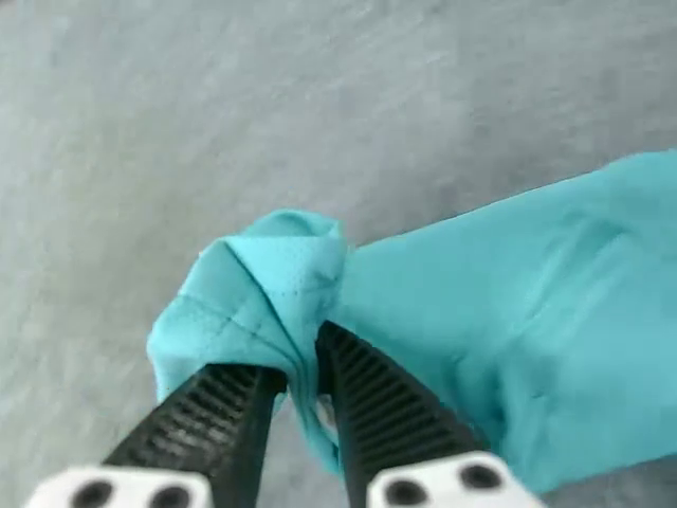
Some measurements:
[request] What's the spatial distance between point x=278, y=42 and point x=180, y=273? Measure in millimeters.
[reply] 149
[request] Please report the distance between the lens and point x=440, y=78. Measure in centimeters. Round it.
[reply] 25
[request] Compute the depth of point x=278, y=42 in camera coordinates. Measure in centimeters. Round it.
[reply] 29
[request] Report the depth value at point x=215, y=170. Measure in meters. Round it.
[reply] 0.29
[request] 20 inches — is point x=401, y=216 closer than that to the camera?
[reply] yes
